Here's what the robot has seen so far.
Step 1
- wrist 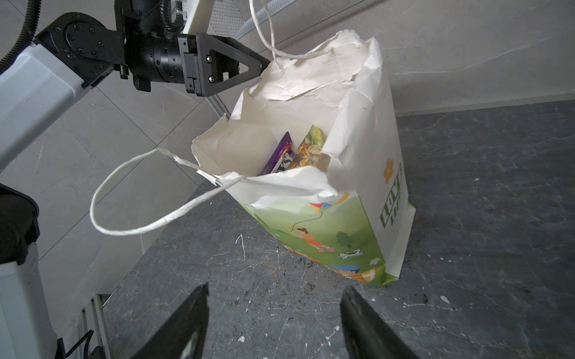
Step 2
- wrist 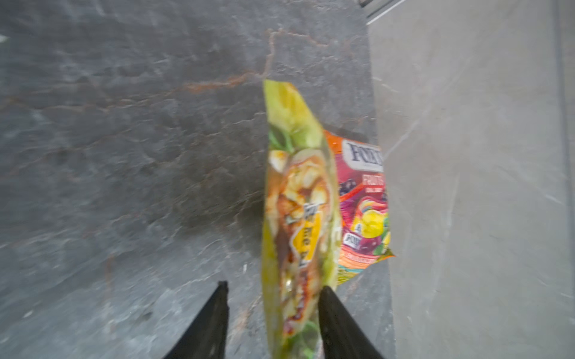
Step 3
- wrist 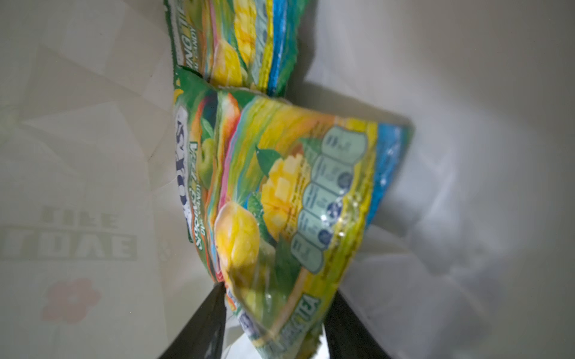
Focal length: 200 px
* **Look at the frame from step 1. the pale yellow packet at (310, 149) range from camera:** 30.1 cm.
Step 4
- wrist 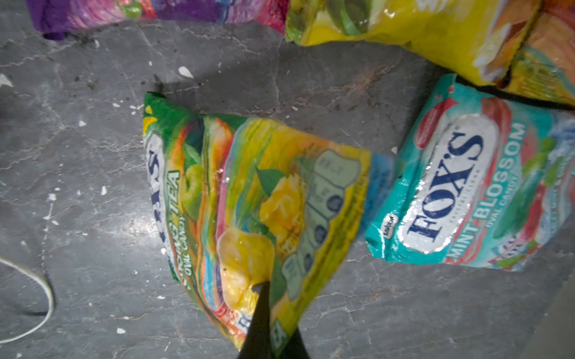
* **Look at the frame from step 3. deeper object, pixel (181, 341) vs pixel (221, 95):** Pixel (221, 95).
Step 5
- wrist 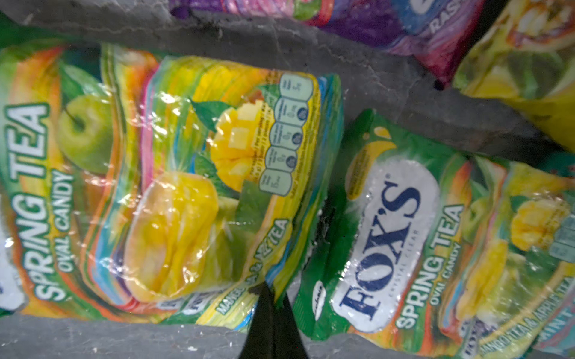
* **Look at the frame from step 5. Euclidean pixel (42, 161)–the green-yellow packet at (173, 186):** 4.0 cm.
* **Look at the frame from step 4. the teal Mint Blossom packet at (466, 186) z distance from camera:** 13.3 cm.
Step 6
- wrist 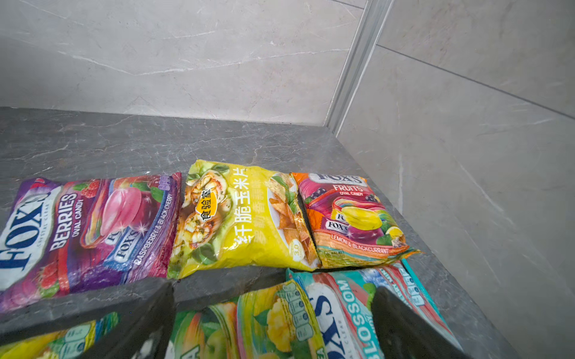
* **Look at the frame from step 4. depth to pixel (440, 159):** 13.2 cm.
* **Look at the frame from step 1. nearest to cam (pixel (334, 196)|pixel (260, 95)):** Pixel (334, 196).
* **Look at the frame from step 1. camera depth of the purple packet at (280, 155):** 31.5 cm.
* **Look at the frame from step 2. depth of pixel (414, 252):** 35.0 cm.
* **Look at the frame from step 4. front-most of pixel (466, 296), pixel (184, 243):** Pixel (184, 243).
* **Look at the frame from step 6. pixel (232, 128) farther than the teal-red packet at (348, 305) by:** 23.8 cm.
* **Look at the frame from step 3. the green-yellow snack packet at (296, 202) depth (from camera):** 7.2 cm.
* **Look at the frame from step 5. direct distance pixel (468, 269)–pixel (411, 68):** 11.3 cm.
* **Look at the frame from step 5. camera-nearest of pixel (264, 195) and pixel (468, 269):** Pixel (264, 195).
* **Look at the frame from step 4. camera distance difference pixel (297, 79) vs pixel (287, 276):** 7.3 cm.
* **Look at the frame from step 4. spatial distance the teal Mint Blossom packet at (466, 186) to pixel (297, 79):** 13.1 cm.
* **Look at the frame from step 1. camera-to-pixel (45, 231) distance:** 53.9 cm.
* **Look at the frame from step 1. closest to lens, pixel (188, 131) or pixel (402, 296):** Pixel (402, 296).
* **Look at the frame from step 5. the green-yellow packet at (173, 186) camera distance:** 7.1 cm.
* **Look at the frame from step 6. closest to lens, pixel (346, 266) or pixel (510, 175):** Pixel (346, 266).
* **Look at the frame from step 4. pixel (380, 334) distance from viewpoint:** 22.0 cm.
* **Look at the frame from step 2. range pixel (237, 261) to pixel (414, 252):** 34.0 cm.
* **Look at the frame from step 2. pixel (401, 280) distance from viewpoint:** 36.8 cm.
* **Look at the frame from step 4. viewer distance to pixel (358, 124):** 14.8 cm.
